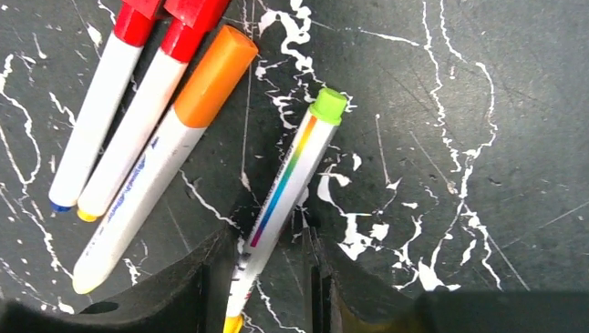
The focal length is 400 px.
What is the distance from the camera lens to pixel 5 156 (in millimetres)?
141

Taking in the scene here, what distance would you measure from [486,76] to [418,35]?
2.5 cm

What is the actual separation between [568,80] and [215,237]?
0.12m

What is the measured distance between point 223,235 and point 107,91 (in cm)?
6.0

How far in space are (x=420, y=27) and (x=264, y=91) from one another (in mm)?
49

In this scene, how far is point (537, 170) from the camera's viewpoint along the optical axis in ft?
0.44

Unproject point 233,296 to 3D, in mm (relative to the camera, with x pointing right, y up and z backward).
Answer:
(-24, -52, -154)

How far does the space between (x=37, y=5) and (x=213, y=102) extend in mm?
59

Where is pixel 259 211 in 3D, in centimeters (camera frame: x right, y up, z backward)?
(-1.3, -1.7, -14.7)

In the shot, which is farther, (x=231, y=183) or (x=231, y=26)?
(x=231, y=183)

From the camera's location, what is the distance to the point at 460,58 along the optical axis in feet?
0.39

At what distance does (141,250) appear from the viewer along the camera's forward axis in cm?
15.8

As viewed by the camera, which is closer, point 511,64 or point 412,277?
point 511,64

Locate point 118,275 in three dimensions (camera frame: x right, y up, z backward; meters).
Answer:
(-0.075, -0.047, -0.165)

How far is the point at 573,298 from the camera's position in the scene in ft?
0.11

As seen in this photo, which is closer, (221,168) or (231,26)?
(231,26)

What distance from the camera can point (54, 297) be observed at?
17.3cm

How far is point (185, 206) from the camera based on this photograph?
5.80 inches

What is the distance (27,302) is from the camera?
6.91 inches

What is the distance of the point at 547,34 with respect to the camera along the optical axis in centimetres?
11.5

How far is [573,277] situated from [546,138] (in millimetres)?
65
